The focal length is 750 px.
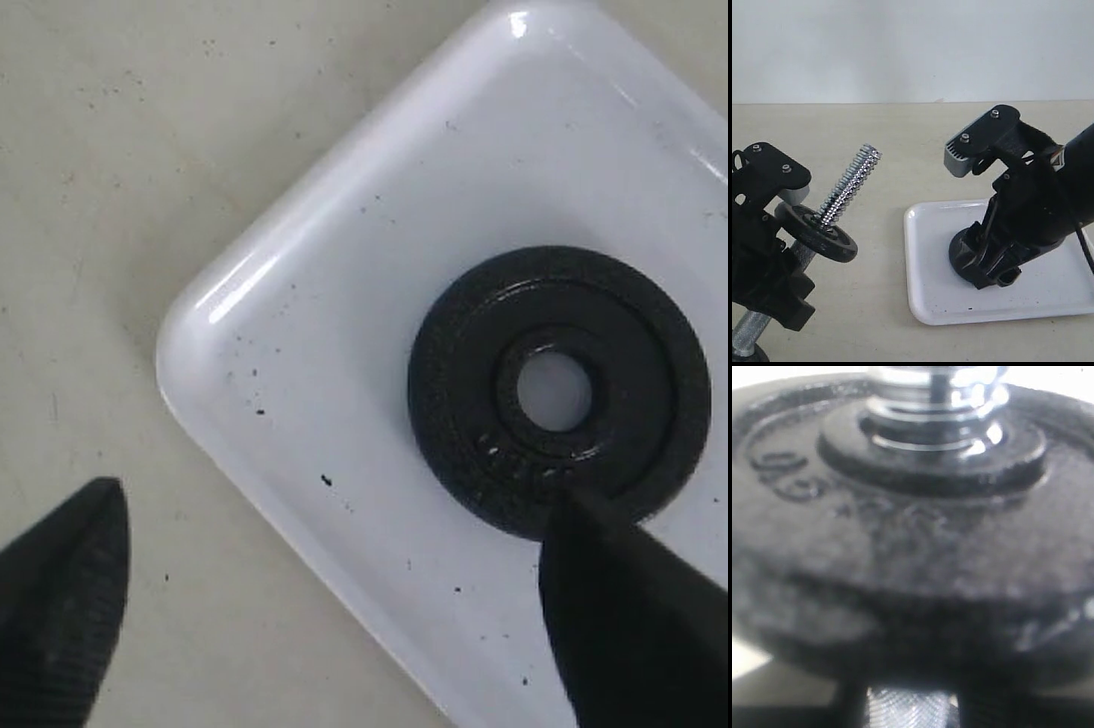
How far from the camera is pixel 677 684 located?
0.080 meters

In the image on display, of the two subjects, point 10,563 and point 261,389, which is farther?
point 261,389

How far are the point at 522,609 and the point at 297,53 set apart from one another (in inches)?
7.91

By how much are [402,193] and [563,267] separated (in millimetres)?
59

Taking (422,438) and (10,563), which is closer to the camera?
(10,563)

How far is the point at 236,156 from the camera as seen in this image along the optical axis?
257mm

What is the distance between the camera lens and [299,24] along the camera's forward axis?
0.262 m

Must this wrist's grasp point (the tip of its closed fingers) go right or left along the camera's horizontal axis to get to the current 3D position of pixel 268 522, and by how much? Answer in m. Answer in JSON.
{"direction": "left", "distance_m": 0.027}

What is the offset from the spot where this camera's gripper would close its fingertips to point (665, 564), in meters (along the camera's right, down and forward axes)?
(0.040, -0.003, -0.028)

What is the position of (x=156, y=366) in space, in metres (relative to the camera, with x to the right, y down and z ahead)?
(-0.067, 0.001, 0.242)

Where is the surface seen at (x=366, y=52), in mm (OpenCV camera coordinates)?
(1, -110, 261)

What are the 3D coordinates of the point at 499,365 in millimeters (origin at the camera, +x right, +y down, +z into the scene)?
(42, 0, 233)

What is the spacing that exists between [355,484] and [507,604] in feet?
0.196

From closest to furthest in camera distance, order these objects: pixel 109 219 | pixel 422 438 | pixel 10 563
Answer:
pixel 10 563 → pixel 422 438 → pixel 109 219

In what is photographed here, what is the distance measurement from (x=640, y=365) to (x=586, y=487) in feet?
0.136

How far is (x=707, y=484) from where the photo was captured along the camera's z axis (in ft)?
0.797

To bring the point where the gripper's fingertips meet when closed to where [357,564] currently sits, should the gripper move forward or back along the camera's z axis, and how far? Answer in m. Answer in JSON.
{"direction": "forward", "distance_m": 0.119}

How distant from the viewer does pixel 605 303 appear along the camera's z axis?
236 mm

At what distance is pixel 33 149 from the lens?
25.7cm

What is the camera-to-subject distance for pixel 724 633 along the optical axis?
79 millimetres

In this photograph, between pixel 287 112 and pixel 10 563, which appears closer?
pixel 10 563

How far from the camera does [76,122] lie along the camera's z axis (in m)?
0.258

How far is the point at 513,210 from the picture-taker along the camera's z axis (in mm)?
252

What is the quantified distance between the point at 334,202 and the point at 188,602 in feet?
0.456

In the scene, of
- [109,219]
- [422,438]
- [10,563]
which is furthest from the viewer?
[109,219]

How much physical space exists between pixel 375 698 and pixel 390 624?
0.024 m

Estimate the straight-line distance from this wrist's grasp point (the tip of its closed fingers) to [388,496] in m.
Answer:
0.123
